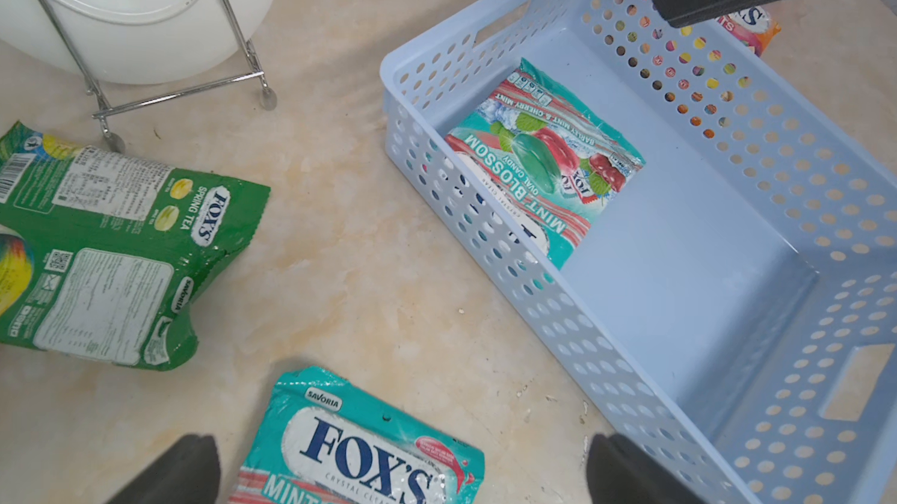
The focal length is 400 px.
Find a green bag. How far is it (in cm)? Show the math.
Pixel: (70, 257)
Opposite edges: (45, 350), (97, 149)
Size in pixels = sqrt((97 - 45)^2 + (350 - 149)^2) = 208 px
Physical size: about 12.0 cm
Depth = focal length * physical size / size in pixels = 400 * 12.0 / 208 = 23.1 cm
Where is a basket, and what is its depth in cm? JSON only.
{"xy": [756, 279], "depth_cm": 32.4}
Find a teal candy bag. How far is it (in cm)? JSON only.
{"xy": [355, 482], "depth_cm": 22.7}
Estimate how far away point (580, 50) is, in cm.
38.8
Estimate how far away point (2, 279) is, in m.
0.231
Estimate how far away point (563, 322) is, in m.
0.239
